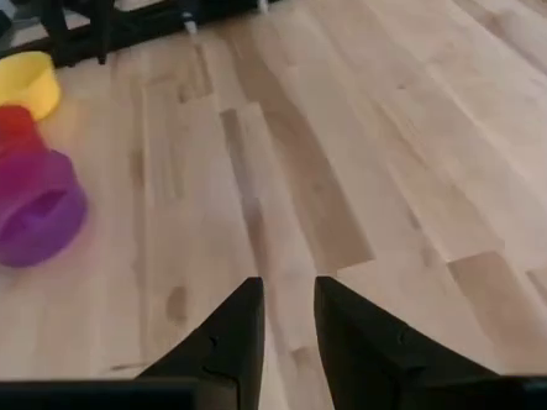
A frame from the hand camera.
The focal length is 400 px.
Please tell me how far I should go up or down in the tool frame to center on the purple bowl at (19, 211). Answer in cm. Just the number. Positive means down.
7.7
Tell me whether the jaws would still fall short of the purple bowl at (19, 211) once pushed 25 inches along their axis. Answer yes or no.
No.
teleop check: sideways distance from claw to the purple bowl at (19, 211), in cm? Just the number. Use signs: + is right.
-25.5
